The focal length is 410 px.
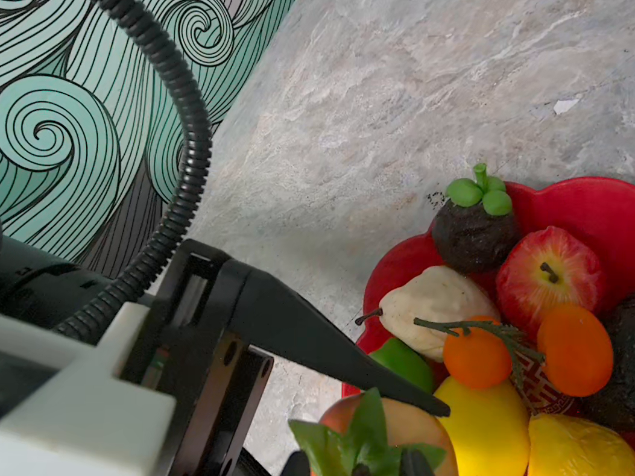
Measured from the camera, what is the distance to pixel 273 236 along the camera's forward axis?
0.519 m

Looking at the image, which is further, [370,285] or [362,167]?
[362,167]

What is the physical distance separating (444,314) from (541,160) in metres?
0.177

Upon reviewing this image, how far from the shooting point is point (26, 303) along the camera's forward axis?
151mm

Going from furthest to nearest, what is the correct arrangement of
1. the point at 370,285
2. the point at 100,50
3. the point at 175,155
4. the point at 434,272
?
the point at 175,155 > the point at 100,50 > the point at 370,285 > the point at 434,272

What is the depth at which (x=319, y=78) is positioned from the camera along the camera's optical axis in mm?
617

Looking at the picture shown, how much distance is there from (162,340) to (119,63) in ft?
2.187

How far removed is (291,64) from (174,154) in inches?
10.23

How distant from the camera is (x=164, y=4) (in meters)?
0.693

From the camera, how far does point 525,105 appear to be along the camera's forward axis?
38.1 cm

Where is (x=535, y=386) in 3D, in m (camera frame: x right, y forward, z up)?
(0.125, 0.222, -0.080)

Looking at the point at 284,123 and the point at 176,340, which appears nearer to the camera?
the point at 176,340

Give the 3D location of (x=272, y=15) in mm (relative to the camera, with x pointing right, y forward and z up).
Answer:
(-84, 823, 415)

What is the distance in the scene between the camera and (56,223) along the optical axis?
664mm

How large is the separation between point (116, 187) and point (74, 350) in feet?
2.276

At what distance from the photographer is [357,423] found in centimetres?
11.8

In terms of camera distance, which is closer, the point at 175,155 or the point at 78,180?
the point at 78,180

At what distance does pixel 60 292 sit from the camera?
156 millimetres

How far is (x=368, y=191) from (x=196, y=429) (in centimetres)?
35.6

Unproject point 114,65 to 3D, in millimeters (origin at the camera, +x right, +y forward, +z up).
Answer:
(-313, 668, 252)

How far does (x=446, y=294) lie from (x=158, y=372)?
202 millimetres

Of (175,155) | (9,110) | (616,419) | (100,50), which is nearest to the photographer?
(616,419)

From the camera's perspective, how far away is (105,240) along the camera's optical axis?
0.712 m
